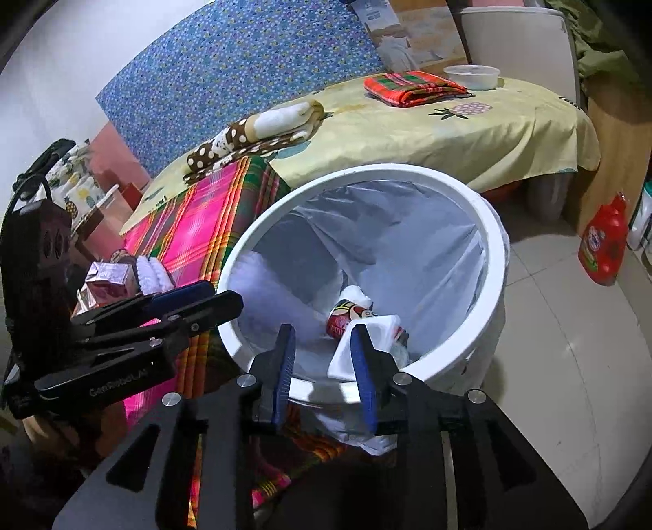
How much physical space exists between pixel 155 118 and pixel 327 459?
68.76 inches

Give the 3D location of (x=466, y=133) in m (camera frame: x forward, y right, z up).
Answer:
(0.420, 0.326, 0.302)

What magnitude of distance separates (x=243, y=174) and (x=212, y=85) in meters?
1.16

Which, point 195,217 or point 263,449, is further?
point 195,217

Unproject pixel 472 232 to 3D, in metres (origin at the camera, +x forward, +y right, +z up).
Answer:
(0.177, 0.126, 0.031)

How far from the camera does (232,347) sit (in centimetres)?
16.6

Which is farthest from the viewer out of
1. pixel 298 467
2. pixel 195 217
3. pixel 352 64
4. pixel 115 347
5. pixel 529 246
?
pixel 352 64

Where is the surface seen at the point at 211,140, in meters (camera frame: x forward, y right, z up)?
(0.724, -0.368, 0.451)

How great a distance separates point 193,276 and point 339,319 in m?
0.17

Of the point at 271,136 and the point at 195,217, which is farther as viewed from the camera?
the point at 271,136

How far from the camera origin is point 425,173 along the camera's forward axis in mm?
218

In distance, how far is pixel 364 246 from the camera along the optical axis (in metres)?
0.32

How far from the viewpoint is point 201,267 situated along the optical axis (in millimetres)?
263

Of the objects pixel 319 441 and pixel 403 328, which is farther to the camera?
pixel 403 328

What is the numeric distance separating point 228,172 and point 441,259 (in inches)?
16.29

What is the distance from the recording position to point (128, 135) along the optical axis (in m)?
1.11

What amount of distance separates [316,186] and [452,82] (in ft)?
2.43

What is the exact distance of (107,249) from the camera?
44.2 cm

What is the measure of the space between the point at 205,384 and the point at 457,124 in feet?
2.09

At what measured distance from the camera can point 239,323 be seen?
19.3cm

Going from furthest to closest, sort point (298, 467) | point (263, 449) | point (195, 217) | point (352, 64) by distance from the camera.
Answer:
point (352, 64), point (195, 217), point (263, 449), point (298, 467)

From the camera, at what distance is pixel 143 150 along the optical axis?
1.21 meters

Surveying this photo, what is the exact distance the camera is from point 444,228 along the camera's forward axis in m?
0.22
